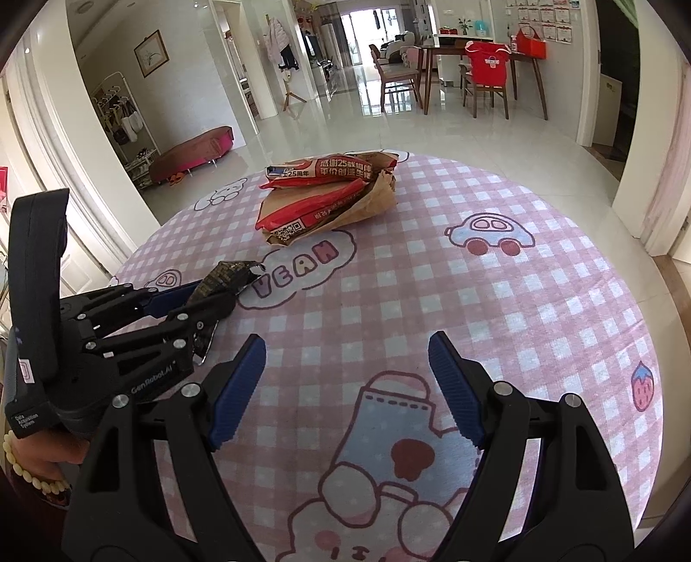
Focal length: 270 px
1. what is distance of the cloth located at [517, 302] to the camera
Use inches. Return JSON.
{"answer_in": 5}
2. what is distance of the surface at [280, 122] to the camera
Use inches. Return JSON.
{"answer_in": 122}
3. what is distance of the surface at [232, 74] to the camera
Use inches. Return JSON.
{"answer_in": 88}
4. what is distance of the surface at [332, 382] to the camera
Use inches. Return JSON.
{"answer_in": 5}
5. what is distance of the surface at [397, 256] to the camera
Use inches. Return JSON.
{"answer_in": 8}
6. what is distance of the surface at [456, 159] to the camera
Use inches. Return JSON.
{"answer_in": 64}
